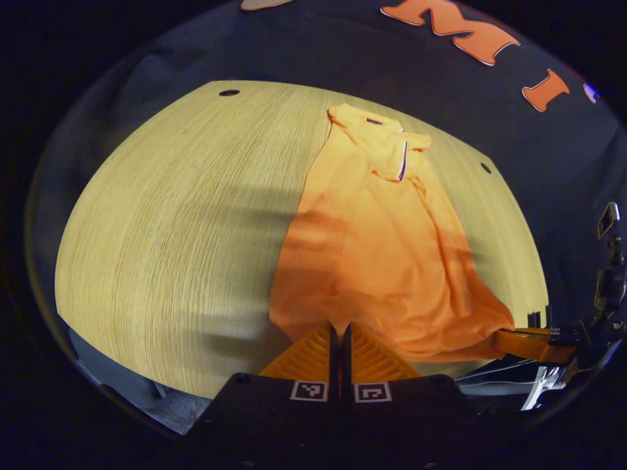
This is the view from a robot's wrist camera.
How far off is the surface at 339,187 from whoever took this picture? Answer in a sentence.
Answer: Along the camera's viewing axis, the surface at 339,187 is 29.3cm out.
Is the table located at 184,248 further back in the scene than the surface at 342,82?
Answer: No
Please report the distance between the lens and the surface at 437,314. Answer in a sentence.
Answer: Relative to the camera, the surface at 437,314 sits at a depth of 20.7cm.
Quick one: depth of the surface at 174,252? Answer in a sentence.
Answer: The camera is separated from the surface at 174,252 by 19.9cm.
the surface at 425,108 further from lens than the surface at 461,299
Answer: Yes
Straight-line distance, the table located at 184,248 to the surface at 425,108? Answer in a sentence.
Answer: The direct distance between the table located at 184,248 and the surface at 425,108 works out to 75.8cm.
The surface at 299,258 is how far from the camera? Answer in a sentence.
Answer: The estimated depth of the surface at 299,258 from the camera is 22.2cm.
